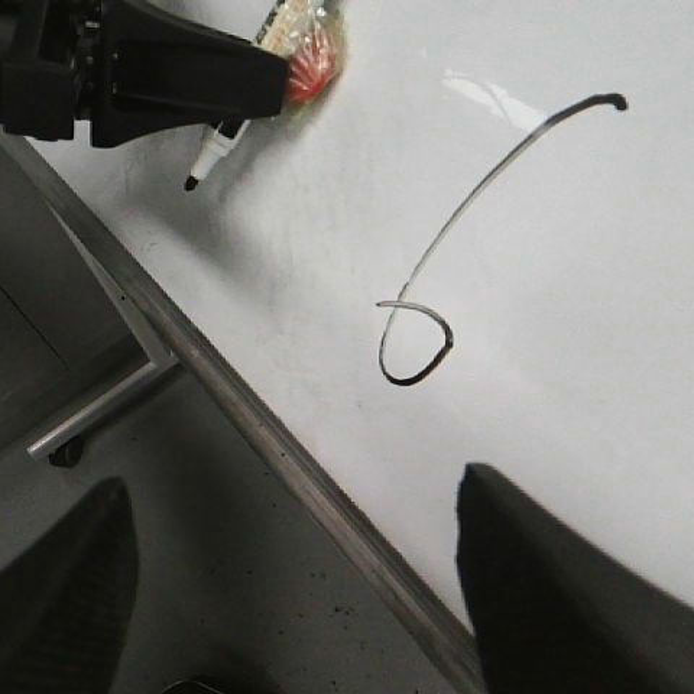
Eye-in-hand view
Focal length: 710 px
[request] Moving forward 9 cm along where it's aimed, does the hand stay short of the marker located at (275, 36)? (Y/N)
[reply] Y
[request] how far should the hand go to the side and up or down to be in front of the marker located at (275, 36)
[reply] Slide 1 cm left and 8 cm up.
